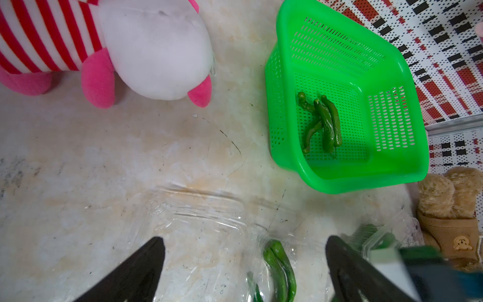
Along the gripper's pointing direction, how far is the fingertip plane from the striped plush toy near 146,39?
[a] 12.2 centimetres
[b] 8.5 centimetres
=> [a] 12.2 centimetres
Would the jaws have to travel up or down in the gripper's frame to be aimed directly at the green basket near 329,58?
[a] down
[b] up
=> [b] up
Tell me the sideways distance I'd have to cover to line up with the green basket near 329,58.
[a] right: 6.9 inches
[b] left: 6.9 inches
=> [a] right: 6.9 inches
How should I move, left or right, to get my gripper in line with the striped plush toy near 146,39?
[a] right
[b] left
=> [b] left
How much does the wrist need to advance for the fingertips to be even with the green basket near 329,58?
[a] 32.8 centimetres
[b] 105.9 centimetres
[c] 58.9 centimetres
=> [a] 32.8 centimetres
